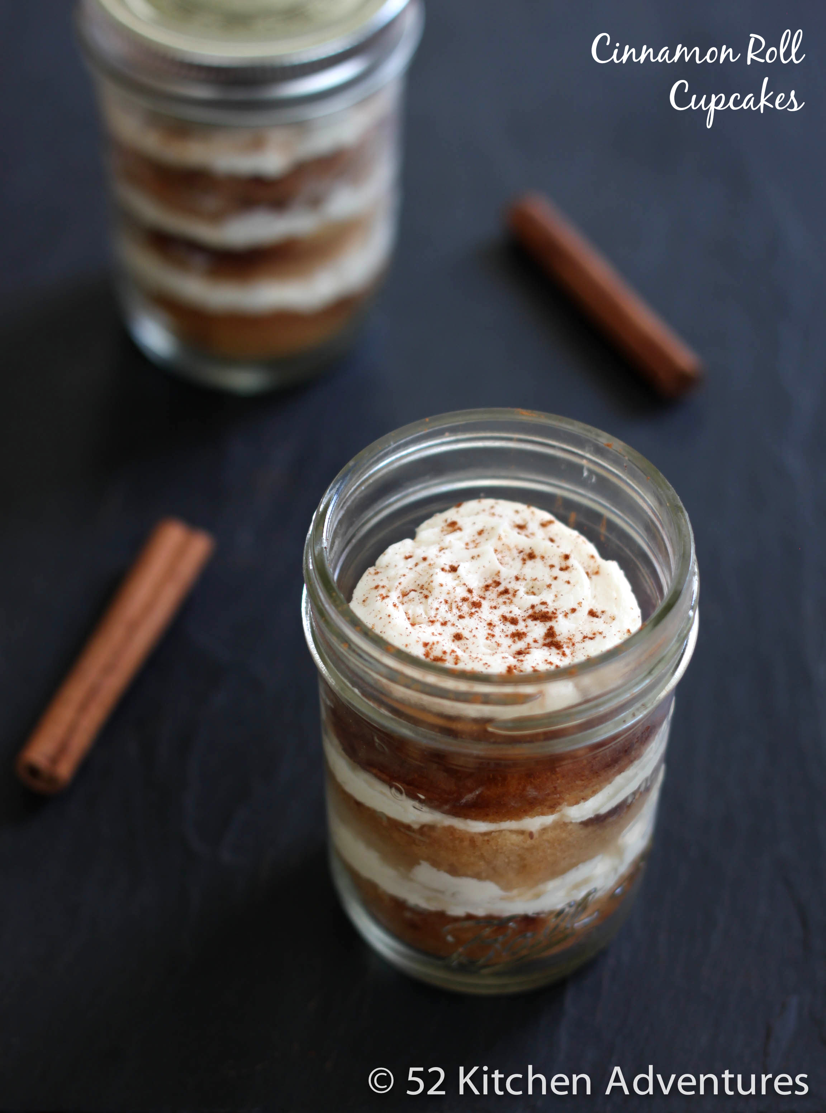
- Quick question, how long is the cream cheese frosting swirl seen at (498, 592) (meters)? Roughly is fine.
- Roughly 0.05 m.
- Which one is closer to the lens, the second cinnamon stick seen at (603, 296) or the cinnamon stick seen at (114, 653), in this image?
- The cinnamon stick.
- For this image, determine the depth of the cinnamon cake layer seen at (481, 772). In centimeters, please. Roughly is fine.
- Roughly 34 cm.
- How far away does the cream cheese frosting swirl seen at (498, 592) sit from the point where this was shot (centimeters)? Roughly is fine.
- Roughly 36 cm.
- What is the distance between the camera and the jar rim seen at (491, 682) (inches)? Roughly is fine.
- Roughly 13 in.
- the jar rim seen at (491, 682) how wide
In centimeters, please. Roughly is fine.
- Roughly 7 cm.
